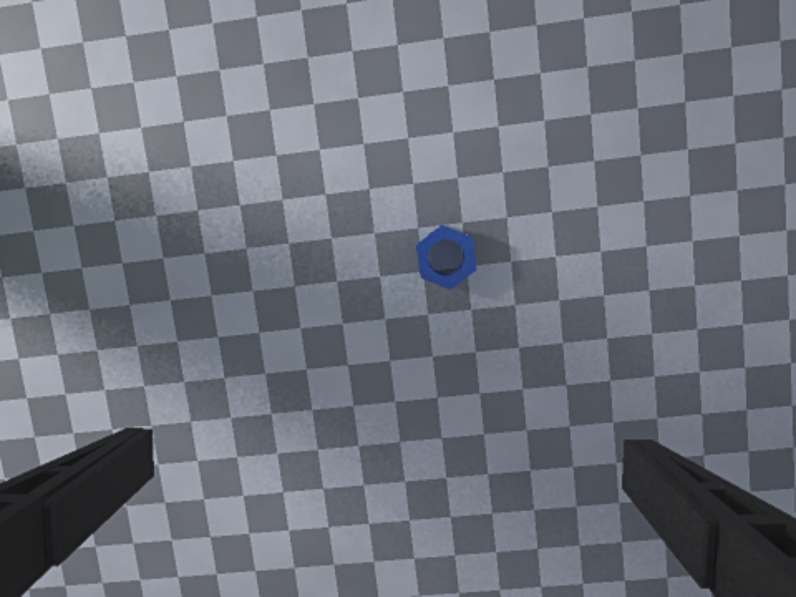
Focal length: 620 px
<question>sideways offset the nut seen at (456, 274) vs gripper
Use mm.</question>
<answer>Right by 29 mm.</answer>
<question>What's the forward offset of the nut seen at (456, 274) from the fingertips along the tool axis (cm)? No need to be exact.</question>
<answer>23 cm.</answer>
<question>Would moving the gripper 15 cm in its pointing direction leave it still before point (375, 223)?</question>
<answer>Yep.</answer>
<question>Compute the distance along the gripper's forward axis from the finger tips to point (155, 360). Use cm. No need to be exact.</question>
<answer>25 cm.</answer>
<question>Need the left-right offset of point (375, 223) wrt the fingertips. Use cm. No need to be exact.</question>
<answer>Left by 2 cm.</answer>
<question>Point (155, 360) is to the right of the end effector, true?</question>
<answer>Nope.</answer>
